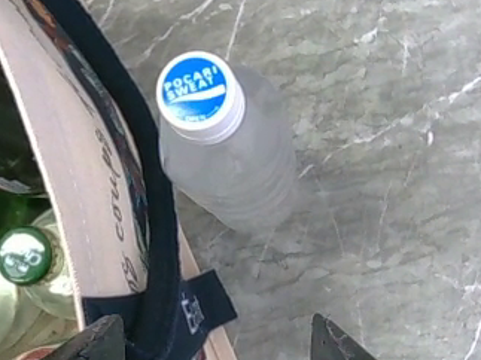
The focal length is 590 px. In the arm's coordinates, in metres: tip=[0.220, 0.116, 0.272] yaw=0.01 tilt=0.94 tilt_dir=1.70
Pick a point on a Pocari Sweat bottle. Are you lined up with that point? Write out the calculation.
Pocari Sweat bottle: at (228, 155)
Spot straight below the gripper: (289, 308)
Offset right in the picture ≈ -0.012 m
Offset up in the picture ≈ 0.067 m
Picture right, in the arm's axes = (cos(yaw), sin(yaw)) = (cos(0.01), sin(0.01)) = (1.000, 0.010)
Picture up, in the arm's axes = (-sin(yaw), cos(yaw)) = (-0.010, 1.000)
Move = offset right × picture right + offset up × picture up = -0.012 × (1.000, 0.010) + 0.067 × (-0.010, 1.000) = (-0.013, 0.067) m
New position = tip + move = (0.220, 0.116) + (-0.013, 0.067) = (0.207, 0.183) m
Distance to move = √((-0.013)² + 0.067²) = 0.068 m
Lined up (within 0.02 m)? 0.068 ≥ 0.02, so no
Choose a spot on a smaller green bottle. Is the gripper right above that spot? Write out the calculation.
Smaller green bottle: at (30, 255)
Spot straight below the gripper: (289, 308)
Offset right in the picture ≈ -0.102 m
Offset up in the picture ≈ 0.027 m
Picture right, in the arm's axes = (cos(yaw), sin(yaw)) = (cos(0.01), sin(0.01)) = (1.000, 0.010)
Picture up, in the arm's axes = (-sin(yaw), cos(yaw)) = (-0.010, 1.000)
Move = offset right × picture right + offset up × picture up = -0.102 × (1.000, 0.010) + 0.027 × (-0.010, 1.000) = (-0.102, 0.026) m
New position = tip + move = (0.220, 0.116) + (-0.102, 0.026) = (0.118, 0.142) m
Distance to move = √((-0.102)² + 0.026²) = 0.105 m
Lined up (within 0.02 m)? 0.105 ≥ 0.02, so no
